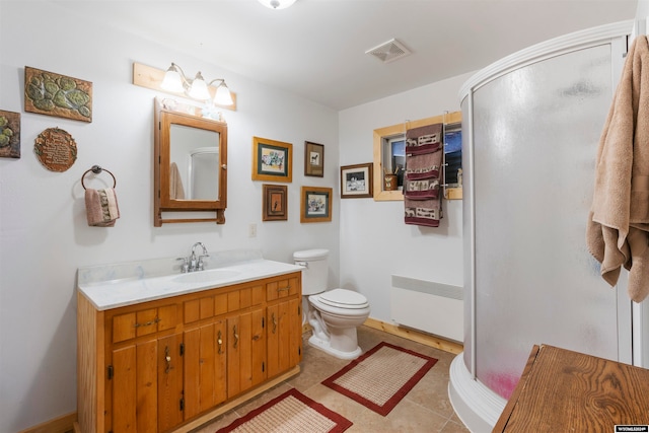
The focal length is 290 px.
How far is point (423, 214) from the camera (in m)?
2.521
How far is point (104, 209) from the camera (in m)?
1.655
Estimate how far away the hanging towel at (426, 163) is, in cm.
251.2
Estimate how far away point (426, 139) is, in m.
2.529
